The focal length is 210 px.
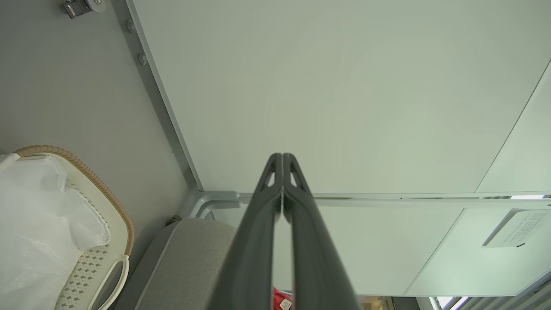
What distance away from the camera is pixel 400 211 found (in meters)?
0.844

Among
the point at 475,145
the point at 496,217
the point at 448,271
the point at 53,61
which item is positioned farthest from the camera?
the point at 448,271

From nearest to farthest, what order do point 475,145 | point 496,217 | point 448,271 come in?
point 475,145 → point 496,217 → point 448,271

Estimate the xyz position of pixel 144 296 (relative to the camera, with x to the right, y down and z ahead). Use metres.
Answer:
(-0.339, 0.385, 0.524)

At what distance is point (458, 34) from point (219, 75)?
2.072 feet

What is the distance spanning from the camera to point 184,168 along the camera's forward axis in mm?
897

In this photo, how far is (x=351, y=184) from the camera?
32.24 inches

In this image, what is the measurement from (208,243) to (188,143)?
14.14 inches

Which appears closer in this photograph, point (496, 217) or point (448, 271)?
point (496, 217)

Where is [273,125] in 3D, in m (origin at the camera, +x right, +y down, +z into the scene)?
(-0.008, -0.076, 0.706)

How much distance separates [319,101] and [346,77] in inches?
4.00

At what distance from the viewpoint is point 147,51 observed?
601mm

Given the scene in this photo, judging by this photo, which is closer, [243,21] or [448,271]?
[243,21]

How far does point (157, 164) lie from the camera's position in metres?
0.733

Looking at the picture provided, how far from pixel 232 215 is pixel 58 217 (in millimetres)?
670

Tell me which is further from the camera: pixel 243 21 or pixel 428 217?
pixel 428 217

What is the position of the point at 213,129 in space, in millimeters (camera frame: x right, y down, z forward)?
(-215, -67, 732)

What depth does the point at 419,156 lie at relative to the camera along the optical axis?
70.2cm

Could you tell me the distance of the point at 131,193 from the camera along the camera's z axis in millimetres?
611

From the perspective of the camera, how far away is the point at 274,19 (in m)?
0.531

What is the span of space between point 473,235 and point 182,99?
129.6 cm

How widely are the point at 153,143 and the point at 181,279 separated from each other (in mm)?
435

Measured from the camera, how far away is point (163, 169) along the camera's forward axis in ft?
2.512
